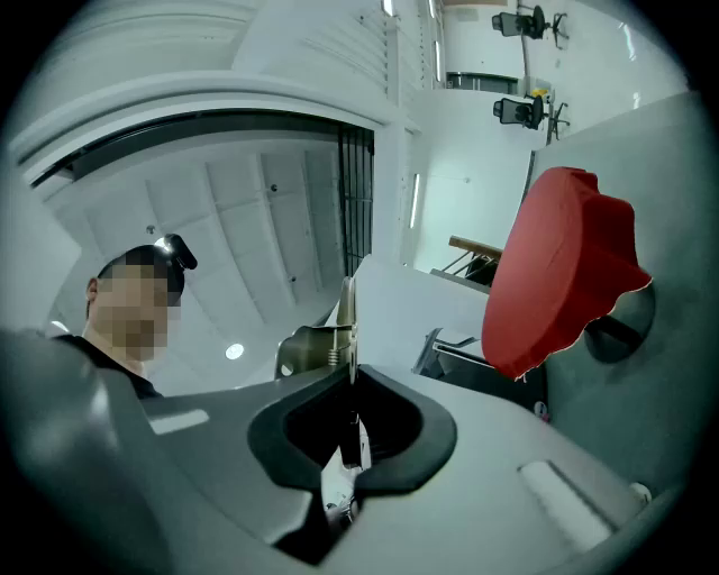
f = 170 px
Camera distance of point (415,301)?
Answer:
Around 1.75m.
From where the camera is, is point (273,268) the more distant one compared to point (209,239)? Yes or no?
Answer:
Yes.
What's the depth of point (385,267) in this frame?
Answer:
Around 1.84m.
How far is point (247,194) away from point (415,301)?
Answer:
Around 4.71m.
